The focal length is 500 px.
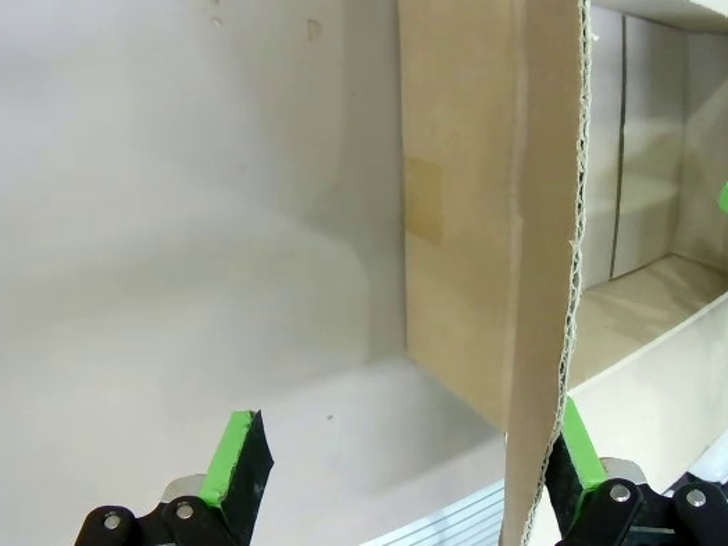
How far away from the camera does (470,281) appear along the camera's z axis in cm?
26.5

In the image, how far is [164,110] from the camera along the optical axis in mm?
230

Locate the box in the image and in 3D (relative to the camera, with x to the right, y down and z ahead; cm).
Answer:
(453, 175), at (4.7, -5.1, 25.8)

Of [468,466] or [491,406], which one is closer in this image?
[491,406]

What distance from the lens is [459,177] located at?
254mm

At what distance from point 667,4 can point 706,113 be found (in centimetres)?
19.4

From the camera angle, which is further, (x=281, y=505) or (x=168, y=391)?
(x=281, y=505)

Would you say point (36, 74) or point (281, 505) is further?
point (281, 505)

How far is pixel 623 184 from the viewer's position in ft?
1.346

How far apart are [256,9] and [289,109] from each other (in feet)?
0.189

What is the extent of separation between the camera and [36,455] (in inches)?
9.73

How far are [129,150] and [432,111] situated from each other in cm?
16.0

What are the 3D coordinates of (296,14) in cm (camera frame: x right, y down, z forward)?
(-3.6, -13.8, 24.4)

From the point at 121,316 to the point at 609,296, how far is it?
0.380 metres

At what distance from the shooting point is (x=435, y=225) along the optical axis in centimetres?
28.3

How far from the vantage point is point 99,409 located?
26.0cm

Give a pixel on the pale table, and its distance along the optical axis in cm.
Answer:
[128,203], 23.6 cm

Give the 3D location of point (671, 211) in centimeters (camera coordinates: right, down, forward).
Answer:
(32.9, -6.4, 46.9)

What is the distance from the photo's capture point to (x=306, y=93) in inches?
10.28
